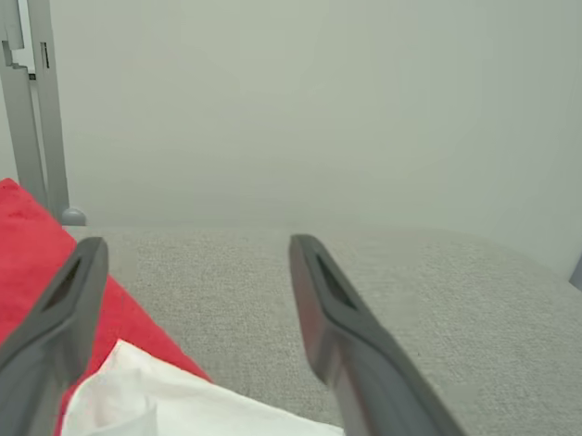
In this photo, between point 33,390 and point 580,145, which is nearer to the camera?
point 33,390

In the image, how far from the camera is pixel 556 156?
0.860 meters

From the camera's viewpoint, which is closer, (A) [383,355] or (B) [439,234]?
(A) [383,355]

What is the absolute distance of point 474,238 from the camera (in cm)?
54.8

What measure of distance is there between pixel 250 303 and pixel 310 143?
44.3cm

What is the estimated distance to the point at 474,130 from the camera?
80.1 centimetres

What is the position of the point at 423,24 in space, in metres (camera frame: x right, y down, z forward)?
(0.184, -0.275, 0.704)

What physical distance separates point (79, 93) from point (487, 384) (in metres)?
0.599

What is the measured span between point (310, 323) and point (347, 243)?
0.373m

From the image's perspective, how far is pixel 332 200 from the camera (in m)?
0.802

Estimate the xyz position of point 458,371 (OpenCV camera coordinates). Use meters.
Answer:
(0.104, 0.098, 0.325)

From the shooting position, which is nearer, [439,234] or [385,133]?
[439,234]

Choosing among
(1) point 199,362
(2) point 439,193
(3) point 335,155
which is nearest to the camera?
(1) point 199,362

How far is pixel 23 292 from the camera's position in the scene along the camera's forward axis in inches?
7.51

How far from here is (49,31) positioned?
1.894 feet

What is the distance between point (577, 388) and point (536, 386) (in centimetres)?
2.9

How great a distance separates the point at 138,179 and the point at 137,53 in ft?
0.640

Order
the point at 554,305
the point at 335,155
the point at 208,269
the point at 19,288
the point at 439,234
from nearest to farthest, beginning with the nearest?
the point at 19,288 → the point at 208,269 → the point at 554,305 → the point at 439,234 → the point at 335,155

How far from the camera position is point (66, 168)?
67.1cm

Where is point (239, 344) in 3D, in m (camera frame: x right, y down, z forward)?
(-0.033, 0.083, 0.301)

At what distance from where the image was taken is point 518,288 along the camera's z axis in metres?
0.444

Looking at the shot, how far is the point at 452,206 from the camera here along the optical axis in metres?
0.860

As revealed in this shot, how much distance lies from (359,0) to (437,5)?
113mm
